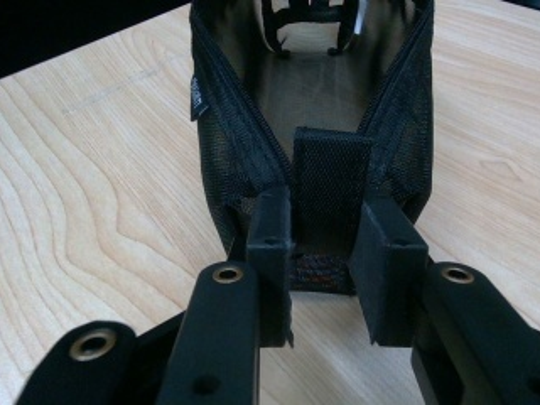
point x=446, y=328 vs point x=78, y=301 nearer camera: Point x=446, y=328
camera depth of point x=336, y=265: 0.121 metres
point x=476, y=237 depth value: 0.162 metres
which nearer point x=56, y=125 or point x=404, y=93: Point x=404, y=93
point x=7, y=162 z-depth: 0.223 metres
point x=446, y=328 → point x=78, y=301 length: 0.151 metres
